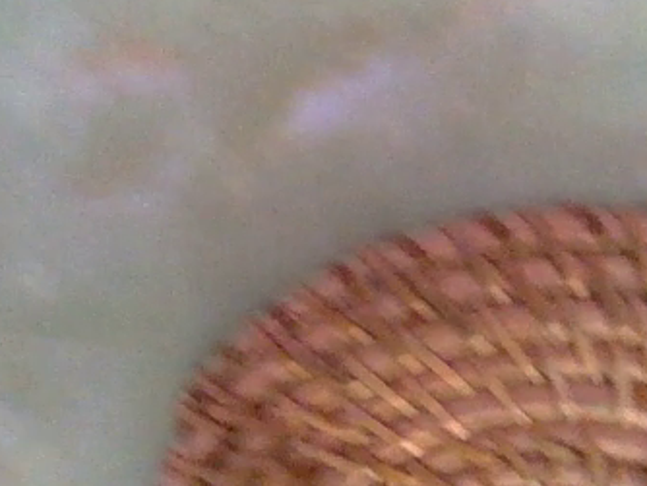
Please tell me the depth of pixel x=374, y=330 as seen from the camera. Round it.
About 8 cm
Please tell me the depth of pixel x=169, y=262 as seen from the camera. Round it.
About 9 cm
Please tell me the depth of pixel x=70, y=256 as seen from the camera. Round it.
About 9 cm
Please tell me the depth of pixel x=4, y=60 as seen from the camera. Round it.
About 8 cm
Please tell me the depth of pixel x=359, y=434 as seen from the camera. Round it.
About 9 cm
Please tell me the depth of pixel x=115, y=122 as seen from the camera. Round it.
About 8 cm
